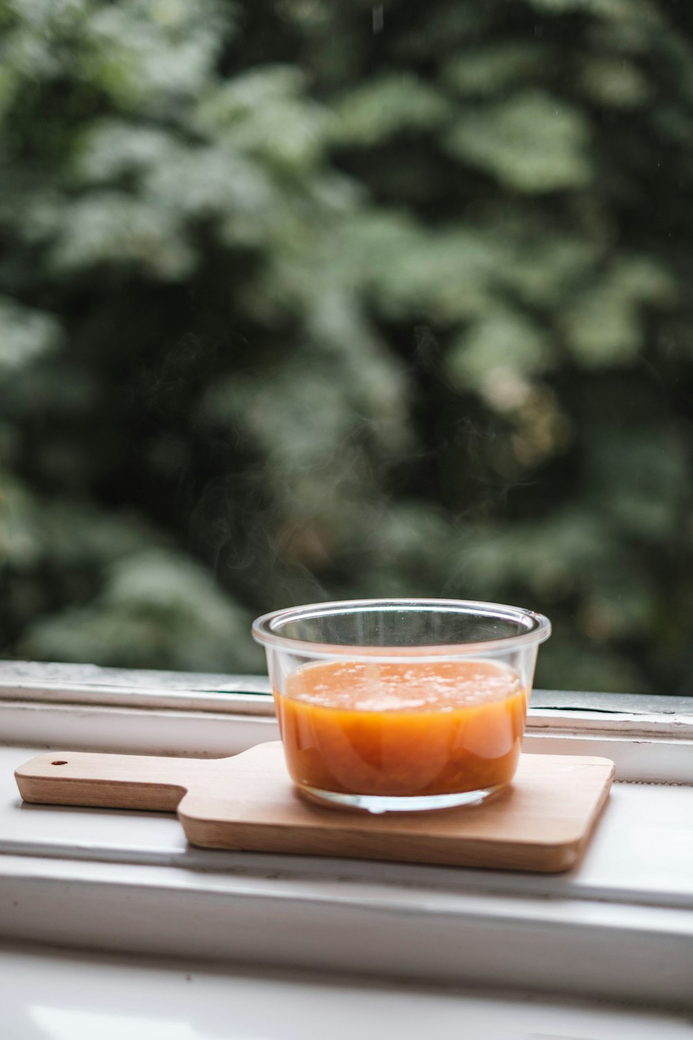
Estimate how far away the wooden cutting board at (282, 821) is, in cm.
109.4
